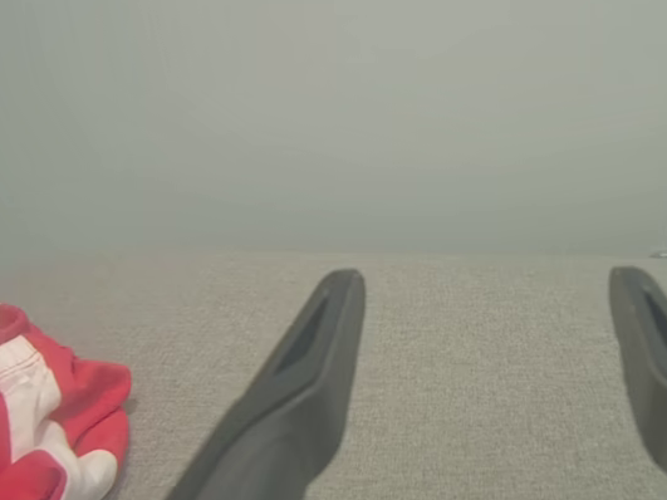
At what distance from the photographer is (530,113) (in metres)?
0.682

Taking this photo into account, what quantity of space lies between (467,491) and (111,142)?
0.624 m

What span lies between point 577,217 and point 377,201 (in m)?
0.246

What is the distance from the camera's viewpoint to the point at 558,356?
0.334 m

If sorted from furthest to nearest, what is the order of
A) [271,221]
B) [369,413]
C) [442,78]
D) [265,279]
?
[271,221]
[442,78]
[265,279]
[369,413]

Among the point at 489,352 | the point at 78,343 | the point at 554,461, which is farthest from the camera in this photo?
the point at 78,343

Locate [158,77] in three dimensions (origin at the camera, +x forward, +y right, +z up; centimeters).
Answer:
(72.2, -18.3, 18.6)

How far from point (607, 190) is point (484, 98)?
0.192 meters

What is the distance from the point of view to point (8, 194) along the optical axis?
0.811 meters

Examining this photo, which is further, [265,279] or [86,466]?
[265,279]

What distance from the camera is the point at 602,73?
0.650 metres

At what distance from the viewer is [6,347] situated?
1.054 feet

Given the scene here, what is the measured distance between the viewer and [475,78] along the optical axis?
26.53 inches

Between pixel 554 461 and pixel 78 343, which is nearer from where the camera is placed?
pixel 554 461

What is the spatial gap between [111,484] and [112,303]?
0.575 ft

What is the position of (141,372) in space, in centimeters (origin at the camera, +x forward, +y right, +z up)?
(36.4, -9.6, -6.3)

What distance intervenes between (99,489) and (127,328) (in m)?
0.143

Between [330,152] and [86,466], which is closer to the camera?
[86,466]

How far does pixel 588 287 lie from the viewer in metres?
0.411

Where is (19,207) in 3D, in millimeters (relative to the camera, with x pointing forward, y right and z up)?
(817, -351, 51)

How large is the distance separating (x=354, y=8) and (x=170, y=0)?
0.187m

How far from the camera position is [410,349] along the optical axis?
1.162ft

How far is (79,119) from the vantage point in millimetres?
756
